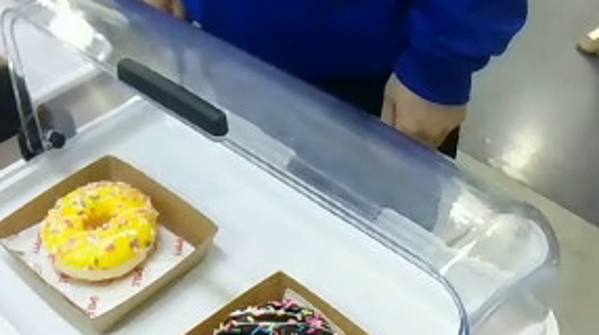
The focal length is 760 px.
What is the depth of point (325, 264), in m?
0.583
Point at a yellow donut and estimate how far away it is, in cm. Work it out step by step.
Position in the image: (101, 225)
Endpoints: (51, 257), (151, 207)
Apparent size = sqrt((151 - 51)^2 + (257 - 207)^2) = 112 px
True size ≈ 8.7 cm
Depth = focal length * true size / apparent size = 760 * 8.7 / 112 = 59.0 cm
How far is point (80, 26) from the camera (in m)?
0.515
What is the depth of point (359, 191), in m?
0.383
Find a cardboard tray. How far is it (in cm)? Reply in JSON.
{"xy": [181, 214], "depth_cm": 60.0}
